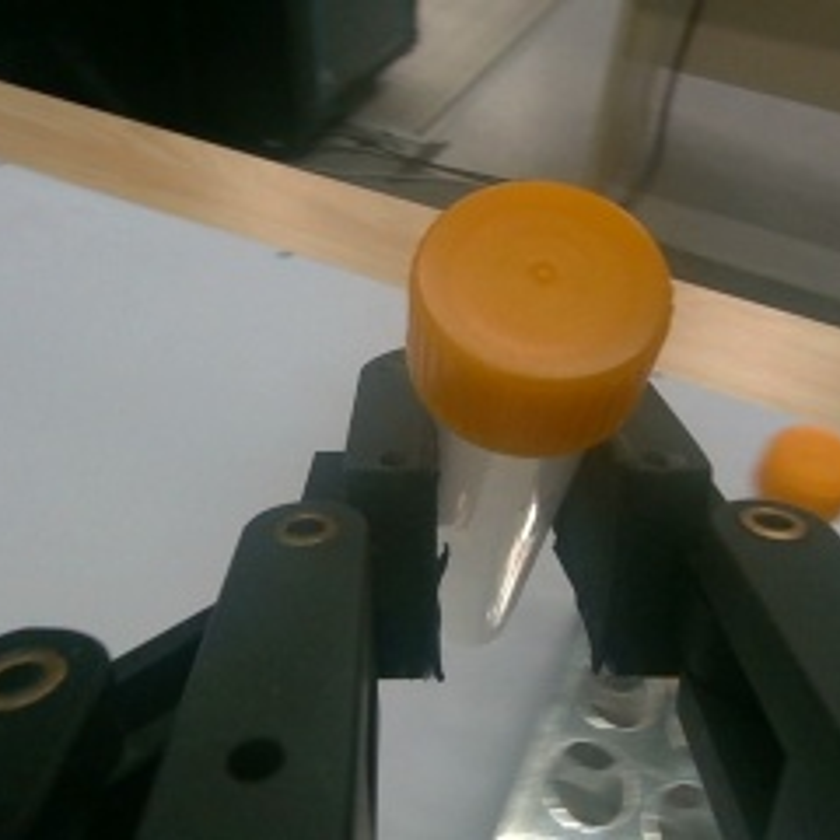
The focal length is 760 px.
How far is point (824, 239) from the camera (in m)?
1.65
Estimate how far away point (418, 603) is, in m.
0.08
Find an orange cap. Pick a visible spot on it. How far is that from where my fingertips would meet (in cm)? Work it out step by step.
Where the fingertips would meet: pixel (500, 464), depth ≈ 11.2 cm
Orange cap: pixel (540, 288), depth ≈ 6.5 cm
Forward = object depth - fingertip depth = 6.5 - 11.2 = -4.7 cm
Right of the fingertips ≈ 0.0 cm
Down from the fingertips ≈ -1.8 cm
Distance = √(forward² + right² + down²) = √((-4.7)² + 0.0² + (-1.8)²) = 5.0 cm
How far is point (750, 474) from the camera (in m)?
0.32
